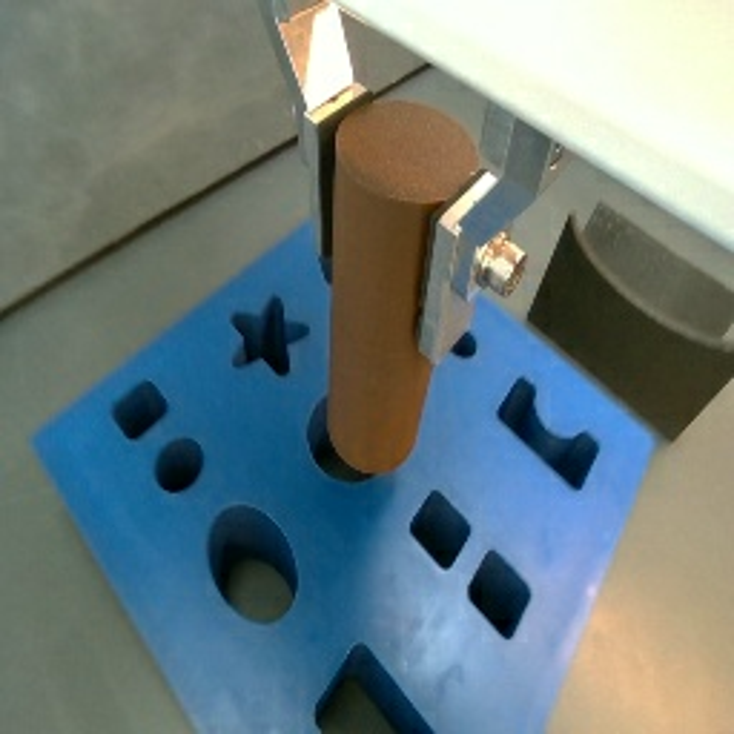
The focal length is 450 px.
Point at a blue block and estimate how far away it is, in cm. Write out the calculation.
Location: (457, 586)
Endpoints: (72, 404), (586, 616)
Size in the image = √((586 − 72)² + (616 − 404)²) = 556 px
Actual size ≈ 25.3 cm
Distance from the camera = focal length × actual size ÷ size in the image = 450 × 25.3 ÷ 556 = 20.5 cm
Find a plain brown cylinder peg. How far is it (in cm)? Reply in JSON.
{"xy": [397, 161], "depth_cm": 12.5}
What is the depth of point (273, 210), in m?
0.389
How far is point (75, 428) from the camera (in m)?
0.216
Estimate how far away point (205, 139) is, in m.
0.384
